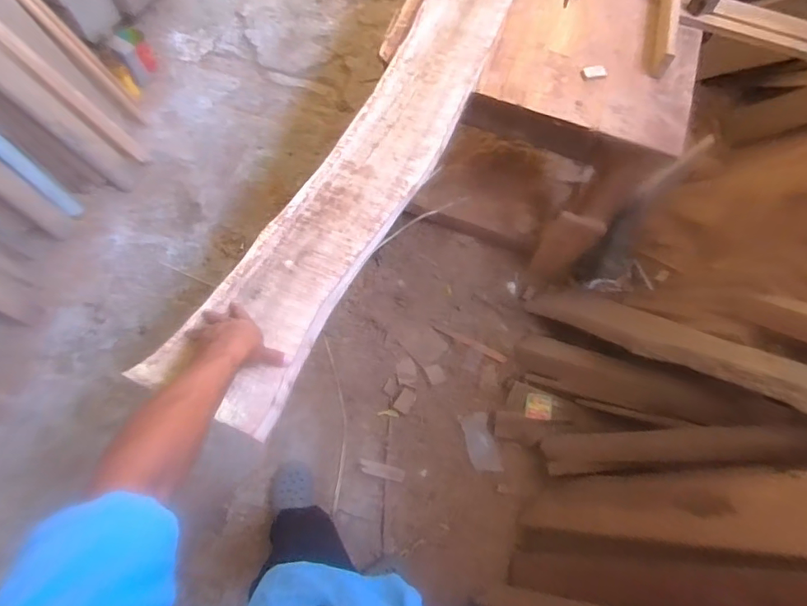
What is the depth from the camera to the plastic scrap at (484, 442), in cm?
146.8
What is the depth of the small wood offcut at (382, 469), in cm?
142.8
